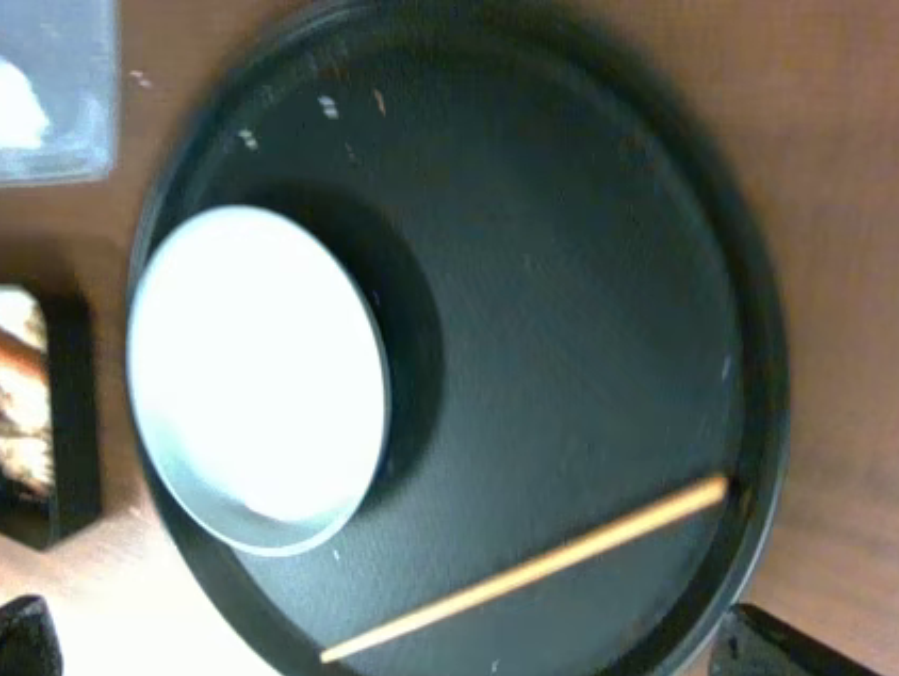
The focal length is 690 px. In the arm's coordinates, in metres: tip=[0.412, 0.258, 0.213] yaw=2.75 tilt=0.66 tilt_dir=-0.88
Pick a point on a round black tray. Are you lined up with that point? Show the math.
Round black tray: pixel (454, 131)
Spot straight below the gripper: (685, 411)
Offset right in the picture ≈ -0.104 m
Offset up in the picture ≈ 0.117 m
Picture right, in the arm's axes = (cos(yaw), sin(yaw)) = (cos(2.75), sin(2.75)) = (-0.924, 0.382)
Picture up, in the arm's axes = (-sin(yaw), cos(yaw)) = (-0.382, -0.924)
Move = offset right · picture right + offset up · picture up = -0.104 · (-0.924, 0.382) + 0.117 · (-0.382, -0.924) = (0.051, -0.148) m
New position = tip + move = (0.412, 0.258) + (0.051, -0.148) = (0.463, 0.110) m
Distance to move = √(0.051² + (-0.148)²) = 0.157 m
Lined up (within 0.02 m)? 0.157 ≥ 0.02, so no
